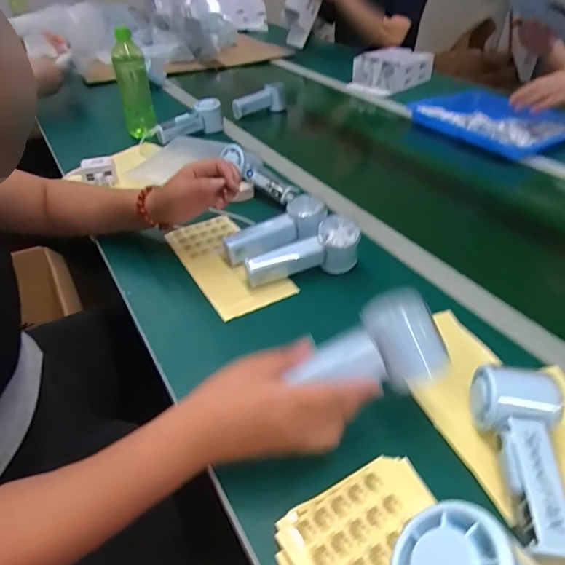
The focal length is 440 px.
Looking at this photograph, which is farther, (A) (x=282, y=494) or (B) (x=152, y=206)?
(B) (x=152, y=206)

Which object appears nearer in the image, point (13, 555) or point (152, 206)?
point (13, 555)

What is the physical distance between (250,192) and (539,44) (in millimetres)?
923

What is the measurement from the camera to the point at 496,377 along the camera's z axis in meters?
0.383

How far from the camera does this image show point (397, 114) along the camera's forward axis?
125.9cm

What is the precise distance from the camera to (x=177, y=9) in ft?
5.790

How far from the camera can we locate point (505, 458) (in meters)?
0.351

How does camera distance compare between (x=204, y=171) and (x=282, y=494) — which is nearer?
(x=282, y=494)

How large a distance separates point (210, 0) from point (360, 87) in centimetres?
104.7

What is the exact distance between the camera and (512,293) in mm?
1547

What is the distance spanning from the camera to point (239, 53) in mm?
1560

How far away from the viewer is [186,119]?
933mm

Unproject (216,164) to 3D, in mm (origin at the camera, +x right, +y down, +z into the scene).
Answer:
(-80, -144, 541)

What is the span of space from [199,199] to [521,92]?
75.2cm

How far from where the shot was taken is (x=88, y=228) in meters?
0.672

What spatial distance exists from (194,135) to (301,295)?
21.58 inches

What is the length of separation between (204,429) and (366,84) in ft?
3.885

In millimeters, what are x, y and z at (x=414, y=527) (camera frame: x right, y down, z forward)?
(63, 117, 212)

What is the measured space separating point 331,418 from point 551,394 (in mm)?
187

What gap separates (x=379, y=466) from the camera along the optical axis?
372 millimetres

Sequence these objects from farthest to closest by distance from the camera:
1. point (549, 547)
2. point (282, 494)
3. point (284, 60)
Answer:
1. point (284, 60)
2. point (282, 494)
3. point (549, 547)

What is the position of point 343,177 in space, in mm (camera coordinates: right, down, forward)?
(275, -475, 2003)

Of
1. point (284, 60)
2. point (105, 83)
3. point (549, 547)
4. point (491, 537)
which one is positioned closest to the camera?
point (491, 537)
